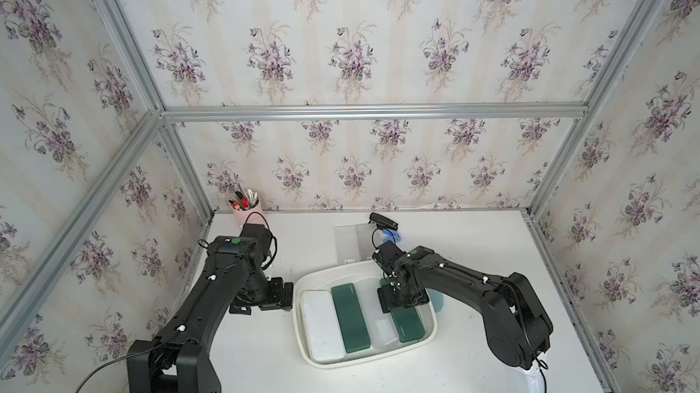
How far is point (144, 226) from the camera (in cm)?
92.3
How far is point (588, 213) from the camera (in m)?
1.011
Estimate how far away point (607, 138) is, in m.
0.937
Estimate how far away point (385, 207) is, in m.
1.272
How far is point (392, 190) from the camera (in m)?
1.211
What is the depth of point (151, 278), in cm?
95.0
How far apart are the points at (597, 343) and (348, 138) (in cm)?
93.7
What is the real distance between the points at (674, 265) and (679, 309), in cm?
9.3
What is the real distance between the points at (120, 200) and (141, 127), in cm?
19.7
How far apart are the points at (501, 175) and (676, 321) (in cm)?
62.7
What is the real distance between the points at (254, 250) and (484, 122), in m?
0.798
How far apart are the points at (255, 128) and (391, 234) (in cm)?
53.5
